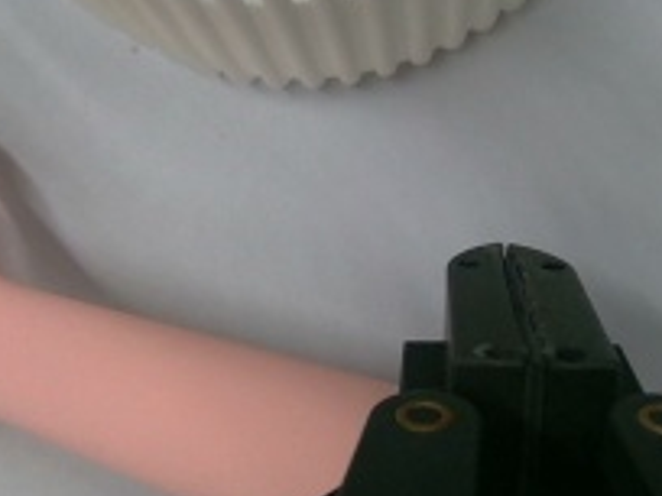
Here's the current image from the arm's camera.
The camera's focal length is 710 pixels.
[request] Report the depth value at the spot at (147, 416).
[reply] 99mm
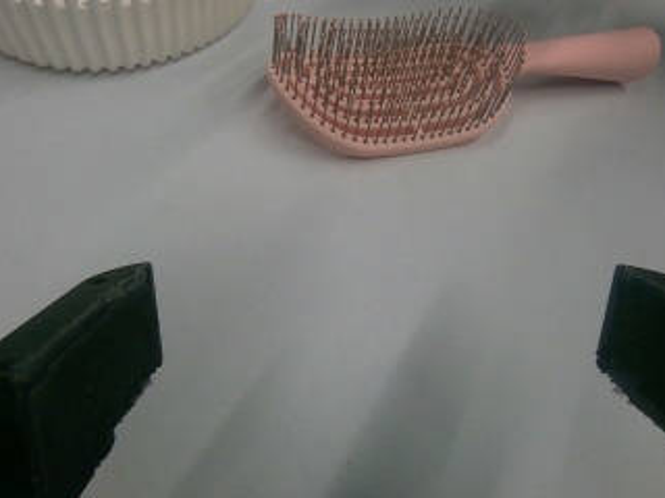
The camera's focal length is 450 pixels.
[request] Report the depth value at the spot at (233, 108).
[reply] 206mm
